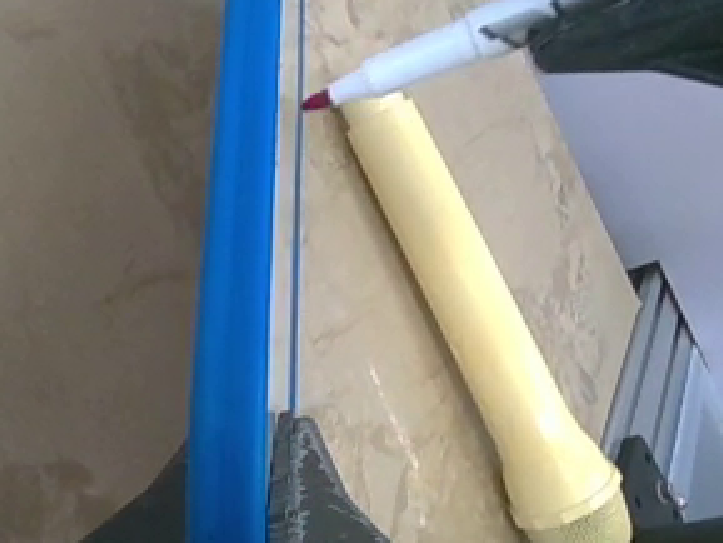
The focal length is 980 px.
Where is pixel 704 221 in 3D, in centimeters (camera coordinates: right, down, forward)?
(24.0, -3.5, 69.7)

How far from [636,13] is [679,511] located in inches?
18.56

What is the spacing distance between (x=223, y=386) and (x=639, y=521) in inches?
19.23

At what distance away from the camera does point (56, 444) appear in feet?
0.79

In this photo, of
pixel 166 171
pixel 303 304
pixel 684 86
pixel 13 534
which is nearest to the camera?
pixel 13 534

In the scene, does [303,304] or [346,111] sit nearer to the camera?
[303,304]

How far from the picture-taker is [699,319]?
0.73 metres

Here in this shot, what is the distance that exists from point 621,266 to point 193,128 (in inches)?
16.78

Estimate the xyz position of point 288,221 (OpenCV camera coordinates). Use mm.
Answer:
(-27, -18, 357)

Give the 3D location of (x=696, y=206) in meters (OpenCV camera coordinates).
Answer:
(0.234, -0.045, 0.694)

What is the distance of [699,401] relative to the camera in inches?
27.67

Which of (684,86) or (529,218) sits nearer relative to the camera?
(529,218)

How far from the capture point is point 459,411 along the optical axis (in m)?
0.42

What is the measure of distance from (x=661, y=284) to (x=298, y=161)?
0.43 metres

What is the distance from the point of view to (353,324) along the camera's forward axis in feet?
1.22

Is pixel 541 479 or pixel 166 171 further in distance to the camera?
pixel 541 479

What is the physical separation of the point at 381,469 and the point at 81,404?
0.458ft

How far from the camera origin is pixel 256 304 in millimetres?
77

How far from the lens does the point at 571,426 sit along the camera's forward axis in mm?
414

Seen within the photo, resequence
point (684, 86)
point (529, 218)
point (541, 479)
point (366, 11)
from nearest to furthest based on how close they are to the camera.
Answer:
point (541, 479) → point (366, 11) → point (529, 218) → point (684, 86)

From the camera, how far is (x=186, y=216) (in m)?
0.31

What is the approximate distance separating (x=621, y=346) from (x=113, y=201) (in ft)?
1.39

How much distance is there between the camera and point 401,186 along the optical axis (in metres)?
0.40
